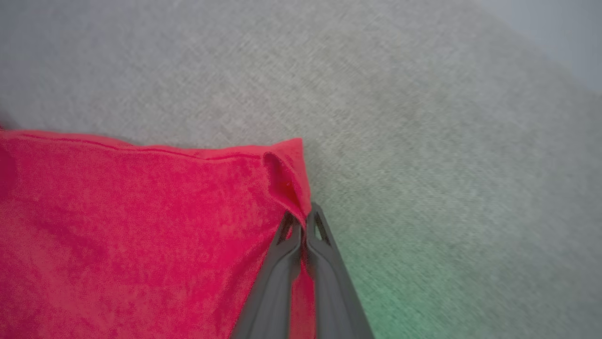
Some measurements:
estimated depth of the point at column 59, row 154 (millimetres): 116
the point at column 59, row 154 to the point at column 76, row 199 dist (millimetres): 26
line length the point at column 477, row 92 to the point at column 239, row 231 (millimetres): 188
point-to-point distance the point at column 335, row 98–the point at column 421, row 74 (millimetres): 68
